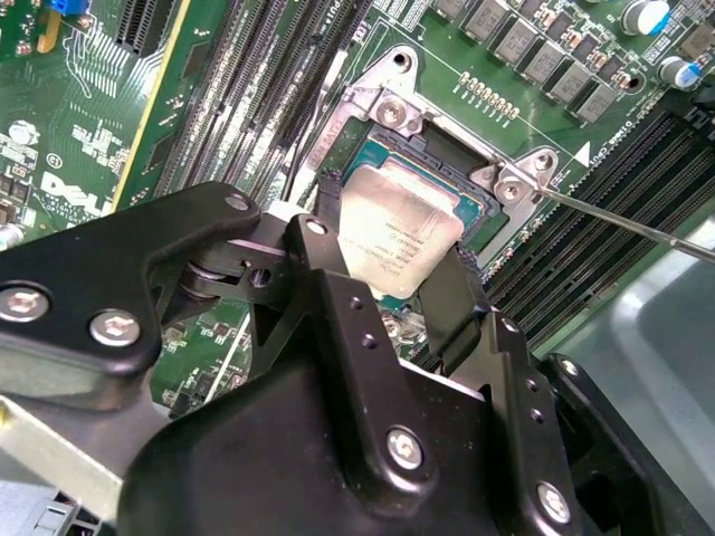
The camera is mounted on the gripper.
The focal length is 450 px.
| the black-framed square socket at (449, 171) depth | 14 cm |
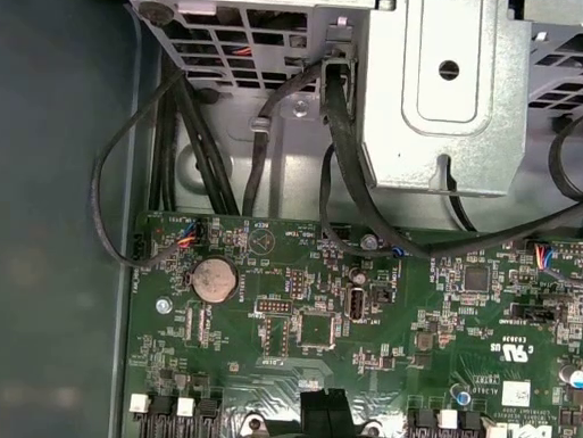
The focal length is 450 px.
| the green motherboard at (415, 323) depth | 21 cm |
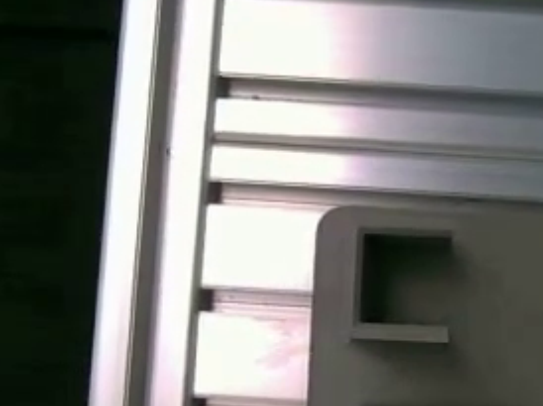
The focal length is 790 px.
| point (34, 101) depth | 123 cm |
